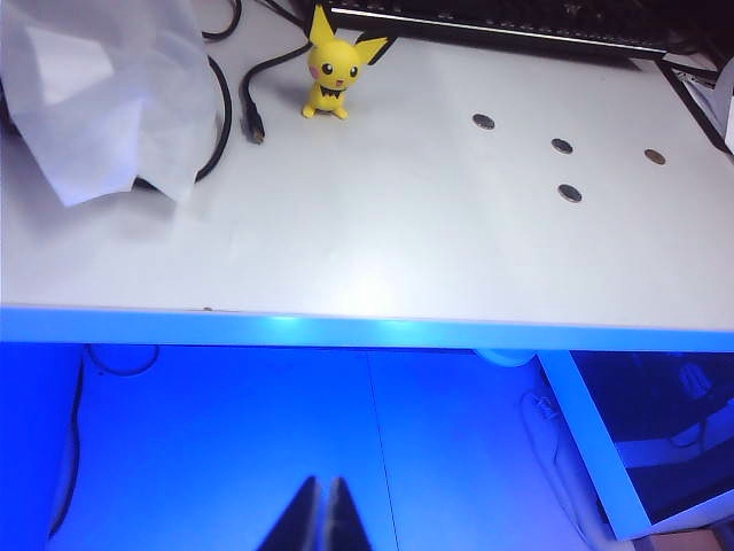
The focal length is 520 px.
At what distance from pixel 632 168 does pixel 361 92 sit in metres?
0.24

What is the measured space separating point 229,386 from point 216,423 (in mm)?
61

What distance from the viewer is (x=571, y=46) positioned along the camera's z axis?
0.54m

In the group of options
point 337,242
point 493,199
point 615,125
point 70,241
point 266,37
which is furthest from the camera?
point 615,125

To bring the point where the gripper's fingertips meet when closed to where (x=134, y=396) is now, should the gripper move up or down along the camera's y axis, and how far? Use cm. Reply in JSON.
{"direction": "down", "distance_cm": 12.9}

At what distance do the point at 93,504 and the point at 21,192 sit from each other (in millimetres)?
529

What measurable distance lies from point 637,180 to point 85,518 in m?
0.69

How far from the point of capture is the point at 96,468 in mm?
658

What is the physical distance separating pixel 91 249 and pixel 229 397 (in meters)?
0.57

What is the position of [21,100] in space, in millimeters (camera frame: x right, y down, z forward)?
(-169, -84, 248)

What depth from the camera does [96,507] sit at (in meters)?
0.63

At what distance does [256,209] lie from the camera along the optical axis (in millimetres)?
282

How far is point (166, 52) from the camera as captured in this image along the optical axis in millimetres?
301

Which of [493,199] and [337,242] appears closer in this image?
[337,242]

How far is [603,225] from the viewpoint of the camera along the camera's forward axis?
372 millimetres

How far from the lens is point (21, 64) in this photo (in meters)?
0.26

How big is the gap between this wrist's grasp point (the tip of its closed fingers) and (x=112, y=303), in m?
0.17

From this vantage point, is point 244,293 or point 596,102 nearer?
point 244,293

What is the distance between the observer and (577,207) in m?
0.38

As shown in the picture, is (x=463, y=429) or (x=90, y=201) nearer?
(x=90, y=201)

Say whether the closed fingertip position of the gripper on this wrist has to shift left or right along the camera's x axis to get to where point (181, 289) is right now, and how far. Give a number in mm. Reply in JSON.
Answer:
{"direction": "left", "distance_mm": 79}

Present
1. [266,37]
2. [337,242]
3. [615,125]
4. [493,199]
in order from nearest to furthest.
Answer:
[337,242] < [493,199] < [266,37] < [615,125]

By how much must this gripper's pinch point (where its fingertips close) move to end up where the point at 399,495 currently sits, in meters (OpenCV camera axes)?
(0.043, 0.286, 0.681)

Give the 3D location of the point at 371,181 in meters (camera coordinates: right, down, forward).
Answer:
(-0.004, -0.059, 0.325)

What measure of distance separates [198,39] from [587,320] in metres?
0.28

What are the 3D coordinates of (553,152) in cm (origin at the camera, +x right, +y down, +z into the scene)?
(14.2, -10.0, 41.9)

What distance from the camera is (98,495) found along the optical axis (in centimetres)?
63.9
